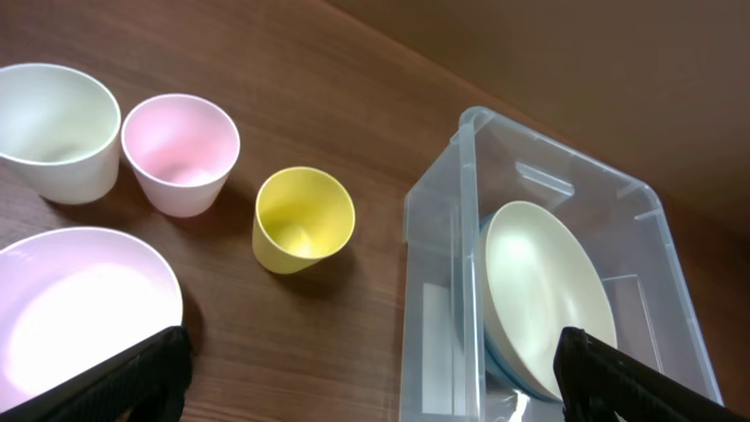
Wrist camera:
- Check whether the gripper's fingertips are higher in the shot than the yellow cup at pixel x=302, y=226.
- No.
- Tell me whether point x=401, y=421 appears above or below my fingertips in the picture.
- Point x=401, y=421 appears below the fingertips in the picture.
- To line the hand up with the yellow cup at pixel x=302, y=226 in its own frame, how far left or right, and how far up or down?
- In the tool frame, pointing the fingers straight at the yellow cup at pixel x=302, y=226 calls for a shift of 2.7 inches to the left and 3.9 inches down.
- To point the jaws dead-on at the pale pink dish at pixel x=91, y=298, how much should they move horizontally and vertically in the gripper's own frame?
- The gripper should go 8.1 inches to the left and 4.1 inches down.
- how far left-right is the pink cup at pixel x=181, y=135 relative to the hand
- Something like 6.3 inches to the left.
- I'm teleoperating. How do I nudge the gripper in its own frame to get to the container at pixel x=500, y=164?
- Using the gripper's own axes, the move from the fingertips to the container at pixel x=500, y=164 is 5.2 inches to the right, 2.4 inches down and 12.4 inches forward.
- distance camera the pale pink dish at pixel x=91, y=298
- Somewhere near 10.8 inches.
